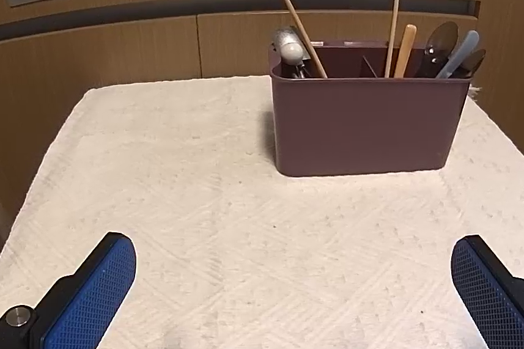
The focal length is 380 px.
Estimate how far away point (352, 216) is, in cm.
31.6
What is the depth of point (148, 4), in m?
0.486
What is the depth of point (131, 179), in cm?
34.8
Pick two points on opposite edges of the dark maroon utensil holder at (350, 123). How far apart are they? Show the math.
True size ~ 13.1 cm
Opposite edges: (368, 42), (374, 172)
Size in the image = sqrt((374 - 368)**2 + (172 - 42)**2) = 130 px
